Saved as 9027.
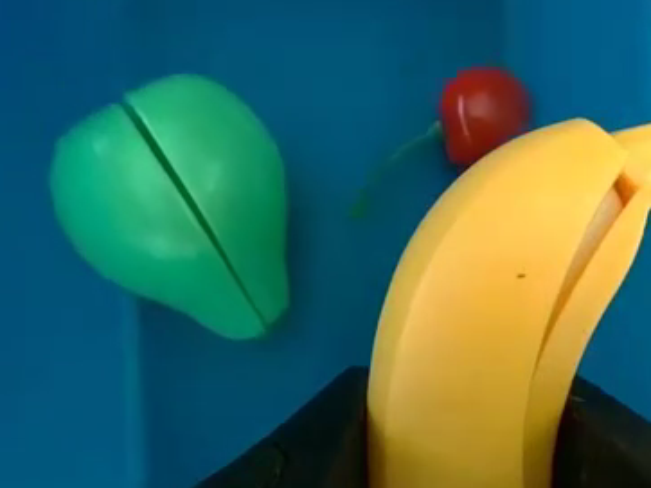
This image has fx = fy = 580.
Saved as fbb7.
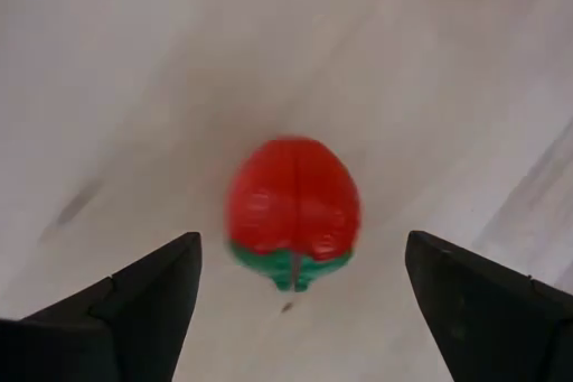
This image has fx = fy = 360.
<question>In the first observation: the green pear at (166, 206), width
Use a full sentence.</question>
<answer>Measured across, the green pear at (166, 206) comes to 4.6 cm.</answer>
